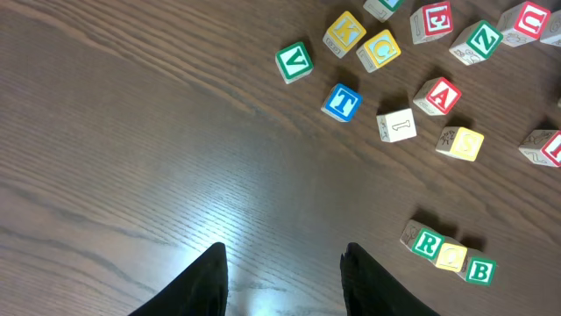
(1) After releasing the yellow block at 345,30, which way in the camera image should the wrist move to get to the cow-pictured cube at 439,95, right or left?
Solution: right
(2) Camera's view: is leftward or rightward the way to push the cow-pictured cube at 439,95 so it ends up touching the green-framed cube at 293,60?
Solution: leftward
